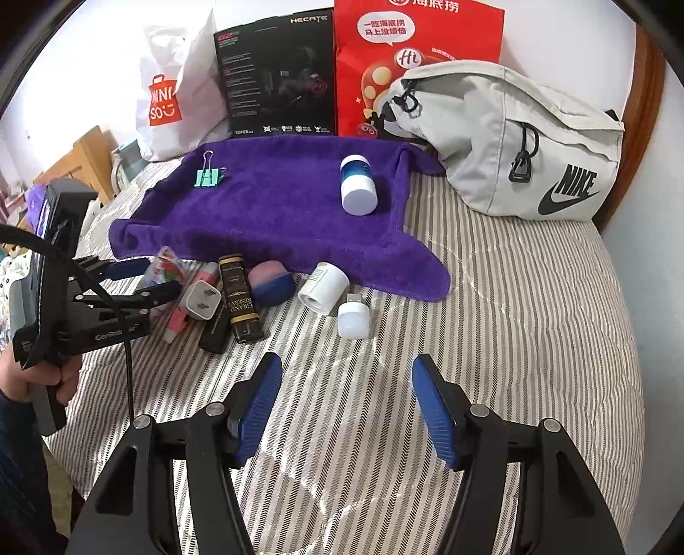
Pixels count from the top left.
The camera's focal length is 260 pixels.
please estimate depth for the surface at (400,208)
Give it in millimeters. About 229 millimeters from the camera.
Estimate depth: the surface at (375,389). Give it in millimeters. About 174 millimeters.
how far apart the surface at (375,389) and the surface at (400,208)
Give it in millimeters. My estimate is 157 millimeters.
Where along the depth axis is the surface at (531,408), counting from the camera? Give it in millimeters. Depth: 155 millimeters.
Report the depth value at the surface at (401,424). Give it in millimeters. Depth: 159 millimeters.
